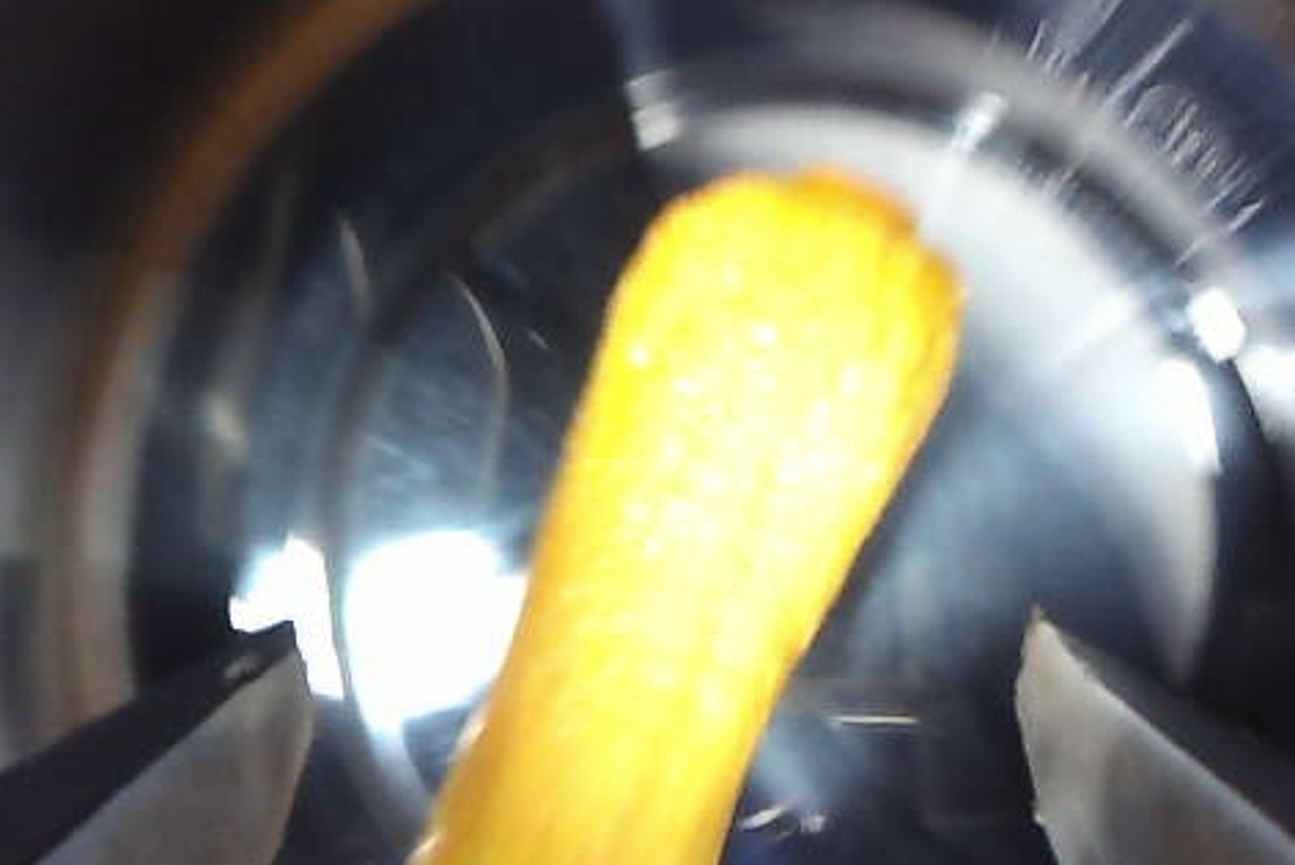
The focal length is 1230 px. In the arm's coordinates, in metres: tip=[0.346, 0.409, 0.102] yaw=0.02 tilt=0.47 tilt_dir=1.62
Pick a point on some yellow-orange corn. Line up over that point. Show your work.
Yellow-orange corn: pixel (775, 358)
Where the gripper would land: (665, 650)
Error right in the picture ~ 0.012 m
Error up in the picture ~ 0.031 m
Picture right, in the arm's axes = (cos(yaw), sin(yaw)) = (cos(0.02), sin(0.02)) = (1.000, 0.020)
Picture up, in the arm's axes = (-sin(yaw), cos(yaw)) = (-0.020, 1.000)
Move = error right * picture right + error up * picture up = 0.012 * (1.000, 0.020) + 0.031 * (-0.020, 1.000) = (0.011, 0.031) m
New position = tip + move = (0.346, 0.409) + (0.011, 0.031) = (0.357, 0.440) m
Length of the move = sqrt(0.011**2 + 0.031**2) = 0.033 m
Lined up already (within 0.02 m)? 0.033 >= 0.02, so no
